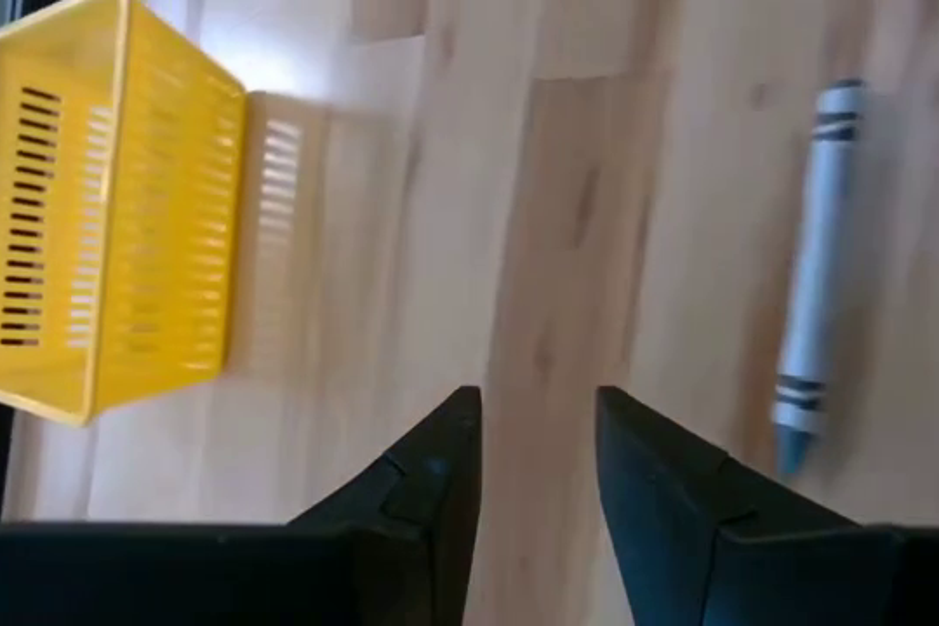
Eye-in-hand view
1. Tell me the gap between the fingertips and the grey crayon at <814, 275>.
7.1 centimetres.
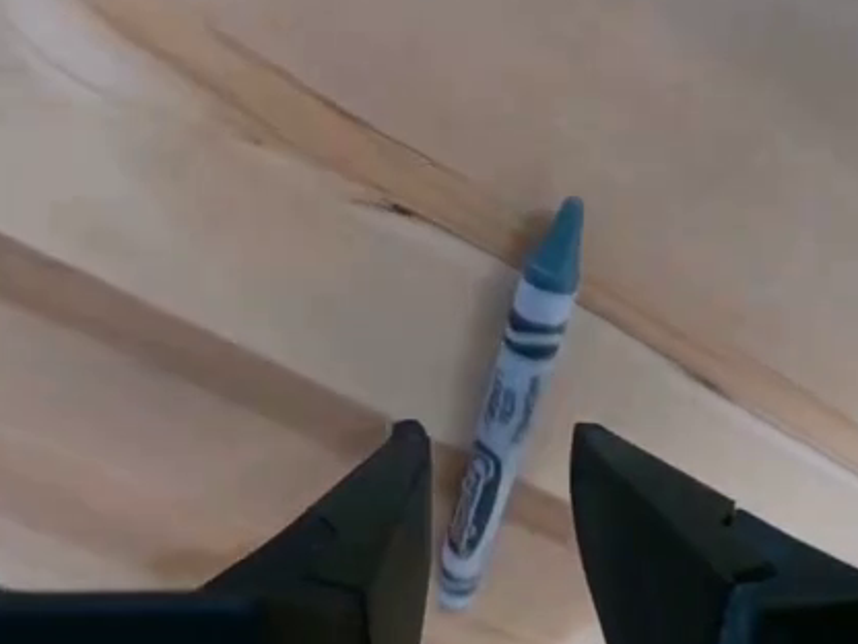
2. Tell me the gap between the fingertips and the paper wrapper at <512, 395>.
0.9 centimetres.
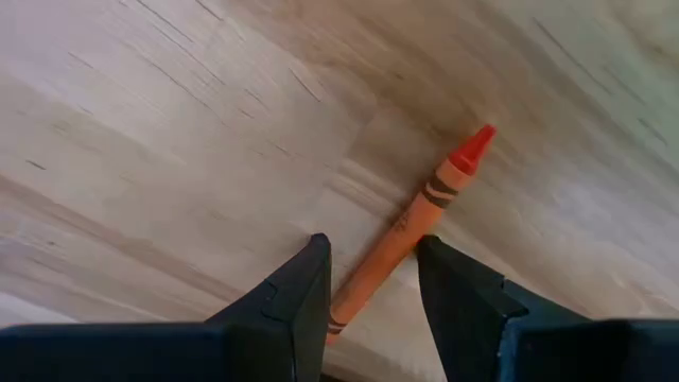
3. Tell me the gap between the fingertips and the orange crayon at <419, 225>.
1.7 centimetres.
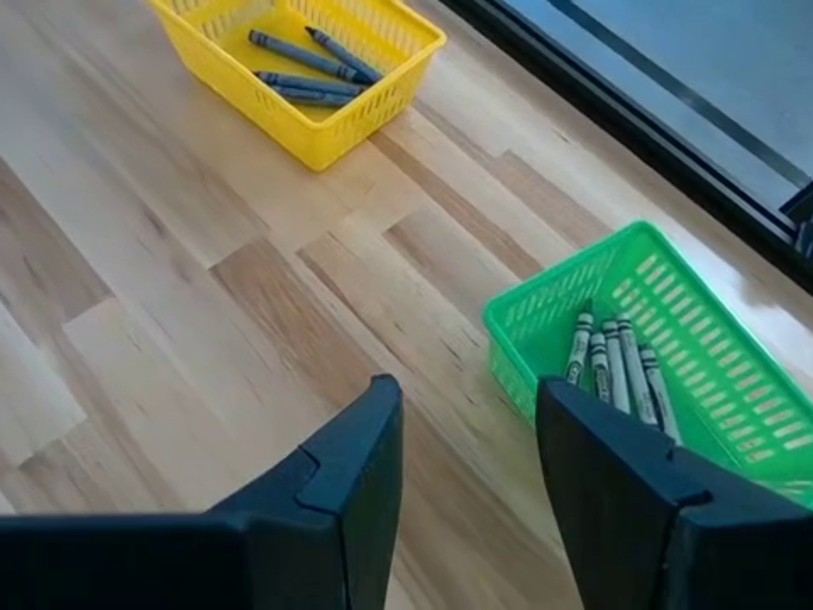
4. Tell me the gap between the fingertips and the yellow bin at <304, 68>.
34.0 centimetres.
